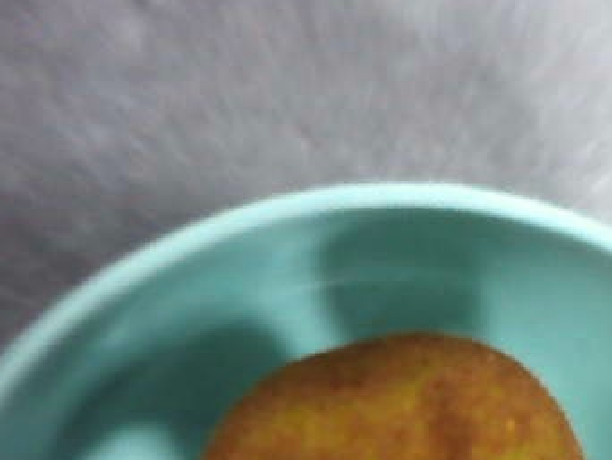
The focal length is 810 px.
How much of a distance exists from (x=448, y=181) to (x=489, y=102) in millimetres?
16

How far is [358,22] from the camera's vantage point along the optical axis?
0.150 meters

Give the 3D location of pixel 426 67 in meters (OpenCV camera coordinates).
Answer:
(0.022, -0.030, 0.150)

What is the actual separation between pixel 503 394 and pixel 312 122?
0.238ft

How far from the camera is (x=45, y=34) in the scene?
150 mm

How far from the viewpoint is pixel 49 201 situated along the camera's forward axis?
0.499ft

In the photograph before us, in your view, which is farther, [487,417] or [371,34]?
[371,34]

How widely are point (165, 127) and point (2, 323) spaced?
4.6cm

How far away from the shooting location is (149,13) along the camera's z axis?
0.149 m

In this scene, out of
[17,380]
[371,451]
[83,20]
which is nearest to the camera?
[371,451]

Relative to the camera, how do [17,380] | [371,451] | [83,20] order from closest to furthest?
1. [371,451]
2. [17,380]
3. [83,20]

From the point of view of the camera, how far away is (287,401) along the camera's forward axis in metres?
0.096

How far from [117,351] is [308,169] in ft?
0.158

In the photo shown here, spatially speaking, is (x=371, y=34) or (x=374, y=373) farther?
(x=371, y=34)

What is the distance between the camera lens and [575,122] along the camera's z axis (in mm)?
151

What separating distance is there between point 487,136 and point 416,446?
7.9cm

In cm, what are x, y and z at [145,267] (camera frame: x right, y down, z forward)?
(-2.1, 0.5, 11.3)

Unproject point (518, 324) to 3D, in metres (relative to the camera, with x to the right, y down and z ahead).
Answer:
(0.038, 0.017, 0.142)

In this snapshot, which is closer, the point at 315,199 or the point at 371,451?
the point at 371,451

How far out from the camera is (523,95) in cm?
15.1

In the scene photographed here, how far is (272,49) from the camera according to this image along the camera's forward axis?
15.0cm

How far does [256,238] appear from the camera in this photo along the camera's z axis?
0.120 metres

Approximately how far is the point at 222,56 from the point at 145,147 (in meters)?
0.021
